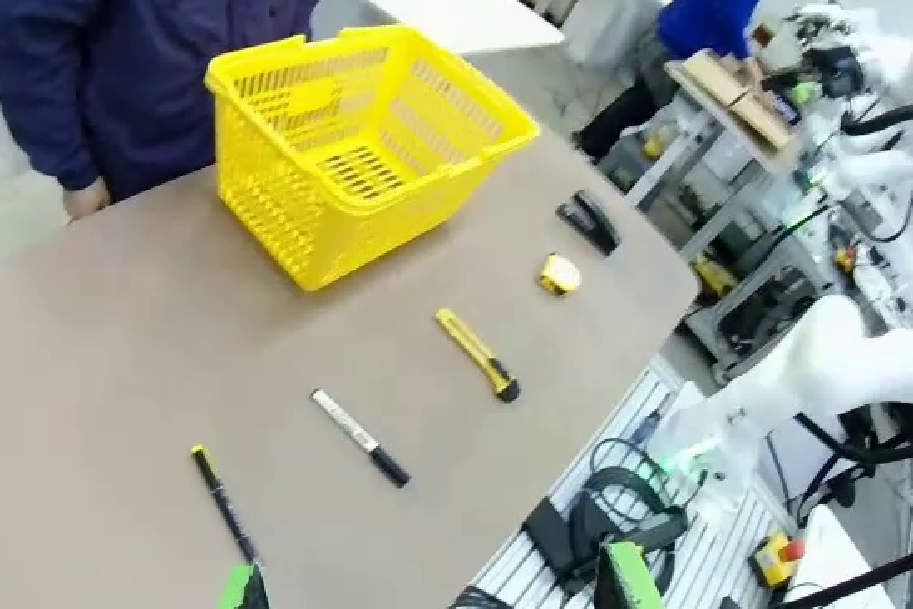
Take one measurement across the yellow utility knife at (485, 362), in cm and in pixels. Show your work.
True span: about 14.5 cm
Opposite edges: (440, 309), (515, 398)
Apparent span = sqrt((515 - 440)^2 + (398 - 309)^2) = 116 px
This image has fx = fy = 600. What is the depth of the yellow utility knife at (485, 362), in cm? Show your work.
Depth = focal length * true span / apparent span = 600 * 14.5 / 116 = 75.0 cm
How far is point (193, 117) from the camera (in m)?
0.780
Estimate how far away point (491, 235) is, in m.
0.876
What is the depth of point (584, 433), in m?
0.753
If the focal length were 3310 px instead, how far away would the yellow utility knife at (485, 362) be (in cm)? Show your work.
Depth = focal length * true span / apparent span = 3310 * 14.5 / 116 = 413.8 cm
